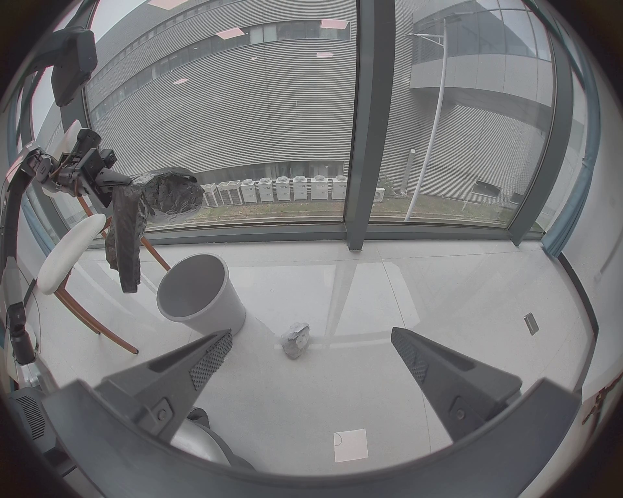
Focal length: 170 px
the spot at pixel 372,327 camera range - 21 inches
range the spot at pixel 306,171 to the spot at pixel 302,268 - 17 inches
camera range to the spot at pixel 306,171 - 29 inches
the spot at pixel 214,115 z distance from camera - 20 inches
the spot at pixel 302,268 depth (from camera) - 29 inches
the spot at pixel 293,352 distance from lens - 19 inches
